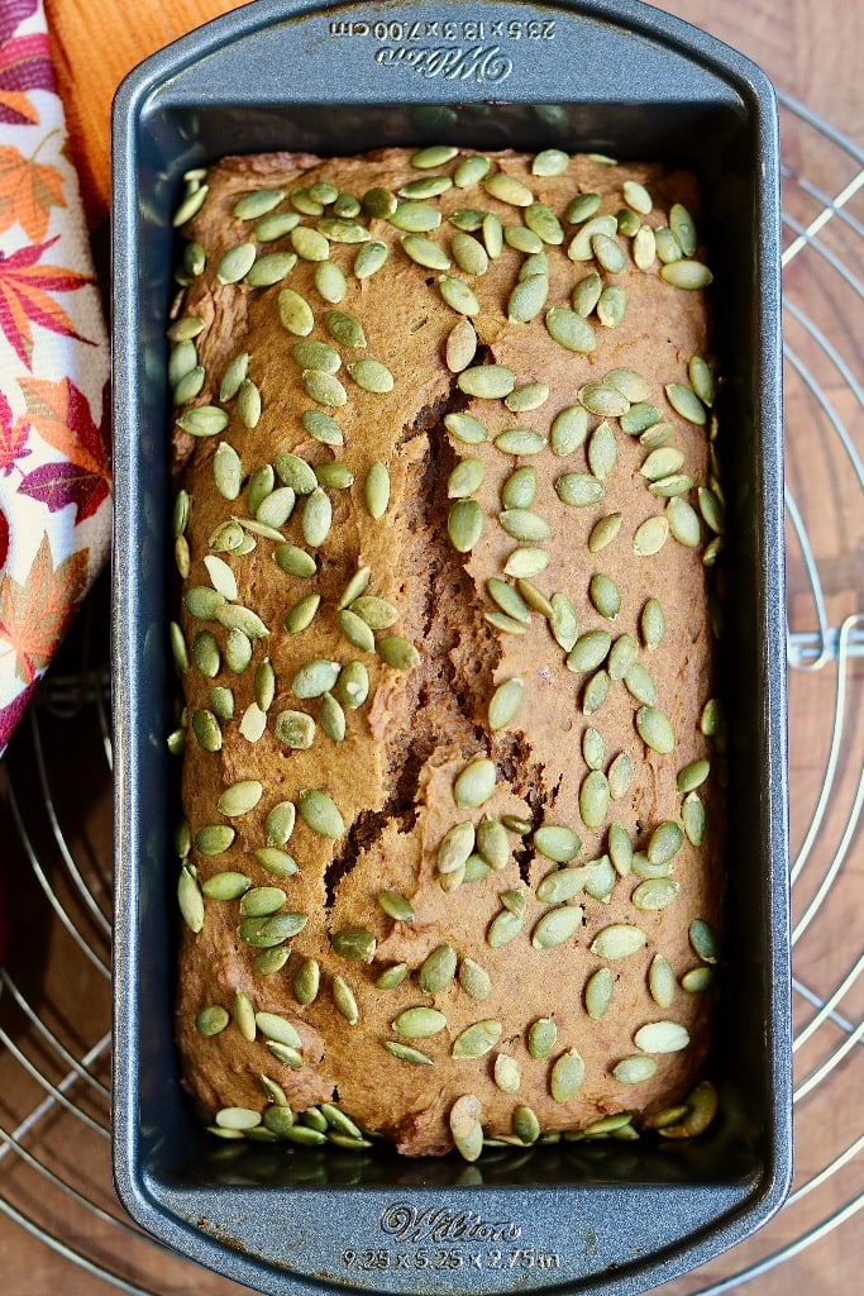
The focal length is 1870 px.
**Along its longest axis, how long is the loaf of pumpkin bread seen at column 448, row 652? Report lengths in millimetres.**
213 mm

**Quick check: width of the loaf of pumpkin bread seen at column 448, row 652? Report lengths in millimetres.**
114 mm

